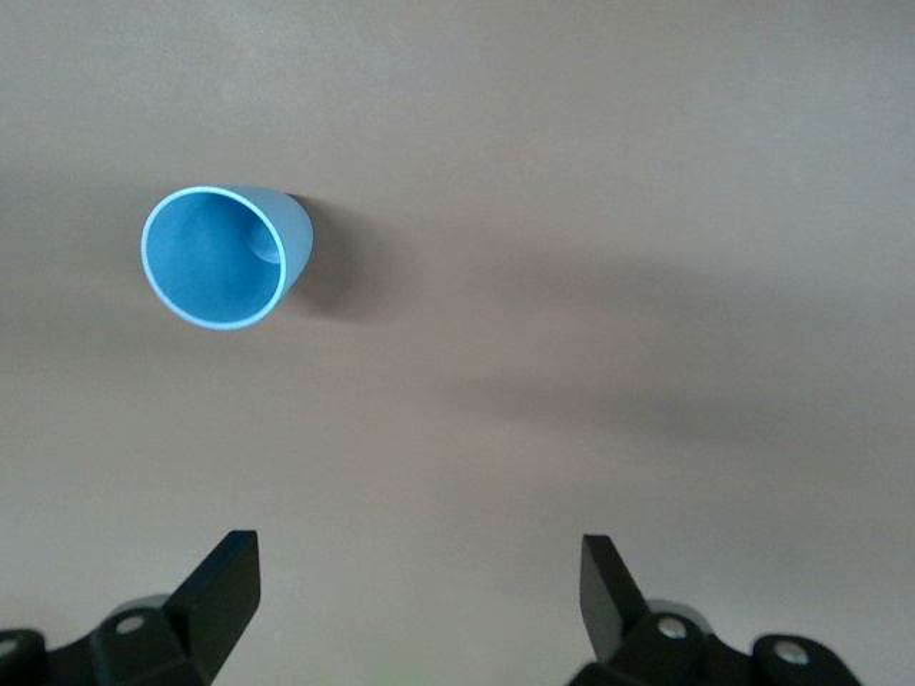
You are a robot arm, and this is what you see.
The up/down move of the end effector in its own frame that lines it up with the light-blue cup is 0.099 m up.
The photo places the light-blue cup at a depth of 0.370 m.
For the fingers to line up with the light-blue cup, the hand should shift 0.147 m to the left.
